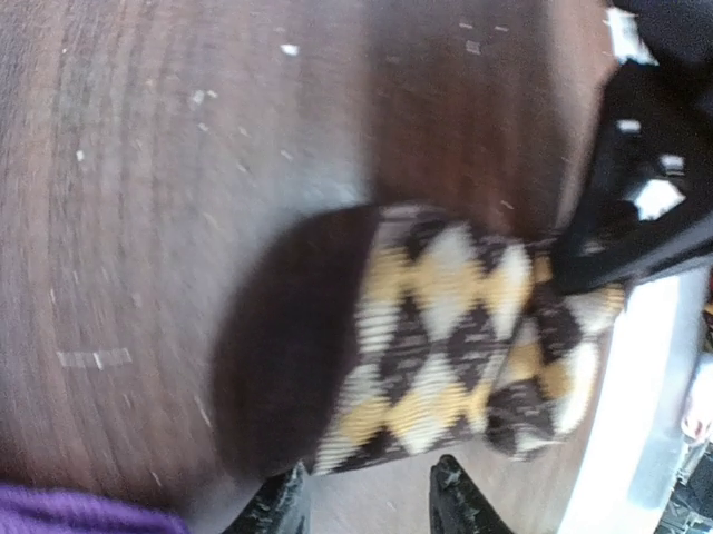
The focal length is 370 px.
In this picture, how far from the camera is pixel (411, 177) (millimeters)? 106 millimeters
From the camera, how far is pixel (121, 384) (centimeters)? 7.2 centimeters
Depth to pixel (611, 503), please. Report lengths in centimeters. 24.9 centimeters
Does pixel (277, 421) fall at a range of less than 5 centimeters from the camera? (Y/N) N
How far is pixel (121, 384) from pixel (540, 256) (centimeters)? 13.6 centimeters
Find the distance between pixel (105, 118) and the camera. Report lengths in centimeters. 6.5 centimeters
